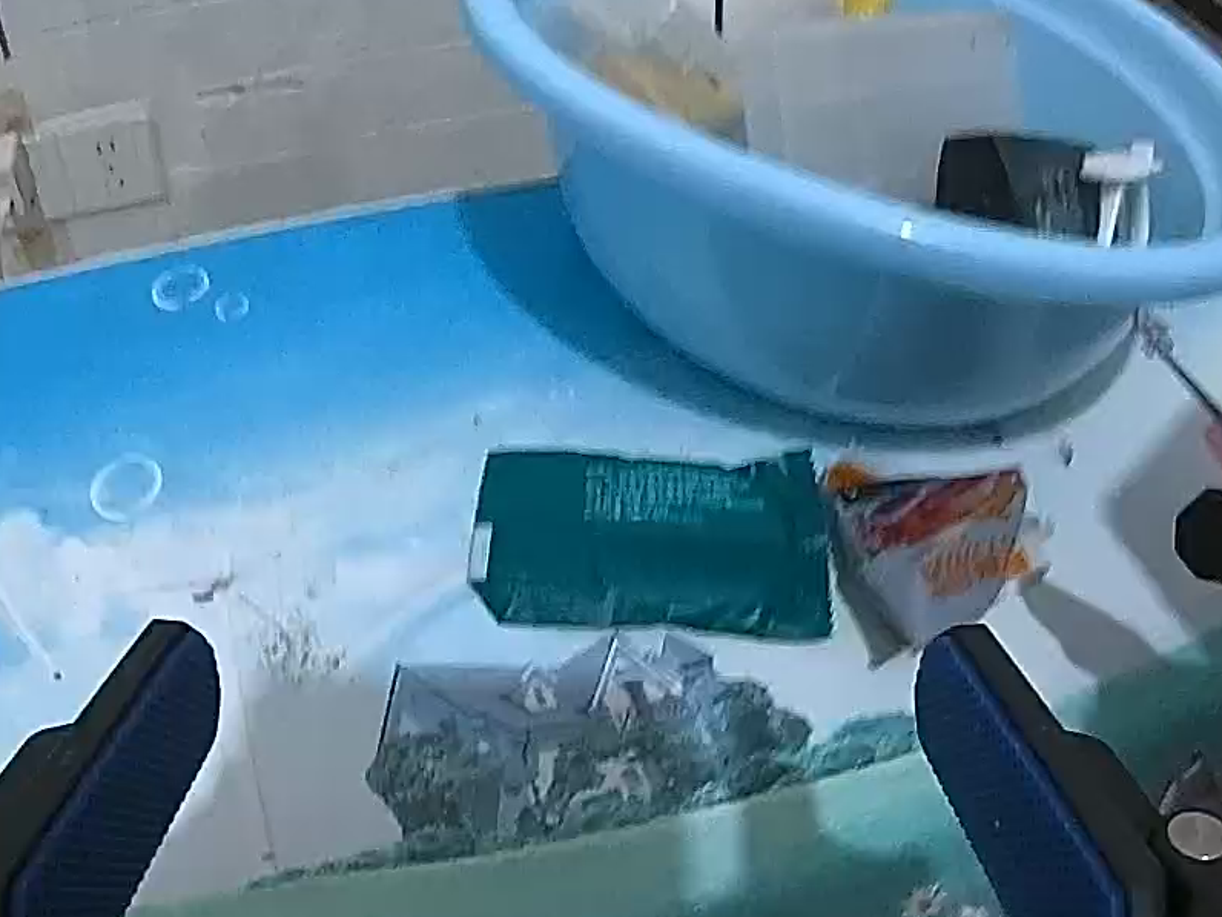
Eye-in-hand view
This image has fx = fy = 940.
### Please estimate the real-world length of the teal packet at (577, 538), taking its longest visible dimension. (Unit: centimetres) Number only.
8.6

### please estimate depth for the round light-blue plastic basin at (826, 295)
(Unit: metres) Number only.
0.205

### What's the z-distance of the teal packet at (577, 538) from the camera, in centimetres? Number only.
22.0

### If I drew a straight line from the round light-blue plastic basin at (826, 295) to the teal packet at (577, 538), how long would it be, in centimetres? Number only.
8.0

